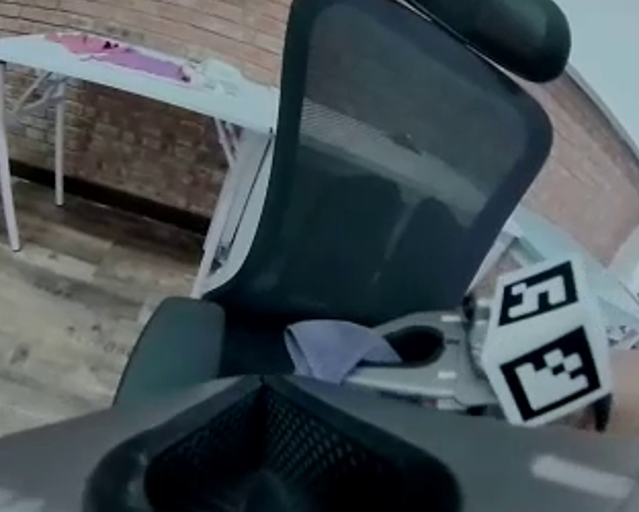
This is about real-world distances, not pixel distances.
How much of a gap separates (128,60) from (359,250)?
29.30 inches

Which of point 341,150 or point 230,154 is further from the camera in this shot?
point 230,154

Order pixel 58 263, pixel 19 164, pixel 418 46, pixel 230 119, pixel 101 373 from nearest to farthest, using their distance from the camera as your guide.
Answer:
1. pixel 418 46
2. pixel 230 119
3. pixel 101 373
4. pixel 58 263
5. pixel 19 164

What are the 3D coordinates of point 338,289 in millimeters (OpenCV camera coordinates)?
(33, 56, 517)

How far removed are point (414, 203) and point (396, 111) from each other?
143 millimetres

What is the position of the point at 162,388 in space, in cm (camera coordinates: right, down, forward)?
(-12.4, 11.2, 22.4)

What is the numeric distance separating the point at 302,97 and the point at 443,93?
8.33 inches

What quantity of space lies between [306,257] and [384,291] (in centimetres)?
15.9

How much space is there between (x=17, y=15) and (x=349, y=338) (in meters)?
1.553

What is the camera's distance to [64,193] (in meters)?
1.096

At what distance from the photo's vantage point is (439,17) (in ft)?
1.193

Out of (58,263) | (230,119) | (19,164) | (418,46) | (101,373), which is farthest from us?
(19,164)

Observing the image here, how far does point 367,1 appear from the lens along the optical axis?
325mm

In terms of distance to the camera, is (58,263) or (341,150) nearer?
(341,150)

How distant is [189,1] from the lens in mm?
790

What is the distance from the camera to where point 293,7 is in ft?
0.998

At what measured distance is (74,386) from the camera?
2.126 ft

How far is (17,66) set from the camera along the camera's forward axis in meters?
0.730

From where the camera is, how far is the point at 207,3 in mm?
810

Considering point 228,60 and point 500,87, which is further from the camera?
point 228,60

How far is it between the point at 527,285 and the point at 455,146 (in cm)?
32.1

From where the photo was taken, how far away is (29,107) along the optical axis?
627 mm

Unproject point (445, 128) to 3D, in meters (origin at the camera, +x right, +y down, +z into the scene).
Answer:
(0.193, -0.185, 0.435)
